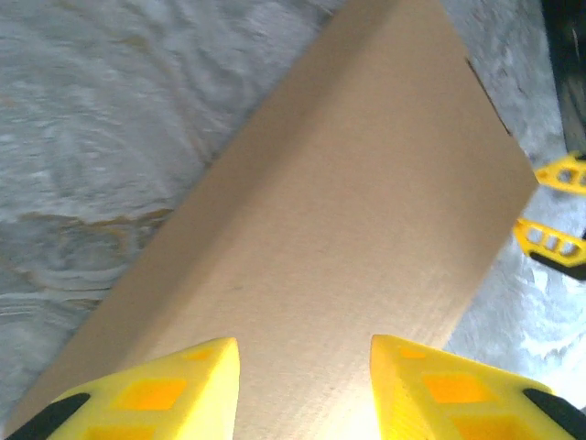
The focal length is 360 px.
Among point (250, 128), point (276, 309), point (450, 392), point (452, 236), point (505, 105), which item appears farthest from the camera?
point (505, 105)

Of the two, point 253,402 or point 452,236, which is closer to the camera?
point 253,402

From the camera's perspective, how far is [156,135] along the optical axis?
0.173 meters

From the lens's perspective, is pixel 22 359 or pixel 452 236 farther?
pixel 452 236

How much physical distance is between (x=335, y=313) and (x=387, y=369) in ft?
0.309

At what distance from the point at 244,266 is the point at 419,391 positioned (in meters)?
0.093

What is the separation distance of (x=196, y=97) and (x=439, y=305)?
17.3 centimetres

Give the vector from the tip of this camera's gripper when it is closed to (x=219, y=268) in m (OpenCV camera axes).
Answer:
(-0.032, -0.017, 0.047)

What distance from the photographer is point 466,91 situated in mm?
188

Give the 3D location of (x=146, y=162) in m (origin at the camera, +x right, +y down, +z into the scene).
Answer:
(-0.073, -0.028, 0.173)

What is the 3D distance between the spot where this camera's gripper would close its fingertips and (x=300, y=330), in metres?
0.070

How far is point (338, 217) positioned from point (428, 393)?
104mm

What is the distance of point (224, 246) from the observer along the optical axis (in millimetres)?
139

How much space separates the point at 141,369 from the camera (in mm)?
73

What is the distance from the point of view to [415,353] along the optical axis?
0.078m

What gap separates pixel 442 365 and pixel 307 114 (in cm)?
11.1

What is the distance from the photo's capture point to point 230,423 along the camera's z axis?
0.084m

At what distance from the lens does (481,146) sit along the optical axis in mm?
202

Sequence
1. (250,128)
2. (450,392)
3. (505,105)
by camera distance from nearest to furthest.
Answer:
(450,392) < (250,128) < (505,105)

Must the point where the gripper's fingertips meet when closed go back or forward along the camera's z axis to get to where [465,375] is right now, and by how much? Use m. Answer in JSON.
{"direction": "back", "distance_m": 0.024}

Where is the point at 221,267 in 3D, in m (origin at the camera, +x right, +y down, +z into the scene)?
(-0.030, 0.018, 0.140)

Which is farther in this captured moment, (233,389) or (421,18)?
(421,18)

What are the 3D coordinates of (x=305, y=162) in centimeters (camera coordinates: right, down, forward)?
(0.3, -2.4, 15.0)

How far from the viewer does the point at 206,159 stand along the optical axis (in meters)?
0.187

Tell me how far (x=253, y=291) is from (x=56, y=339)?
0.327ft

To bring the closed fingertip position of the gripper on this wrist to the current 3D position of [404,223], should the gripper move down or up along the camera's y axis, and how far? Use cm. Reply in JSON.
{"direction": "up", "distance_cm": 3.4}

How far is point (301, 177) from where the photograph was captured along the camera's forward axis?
15.0 cm
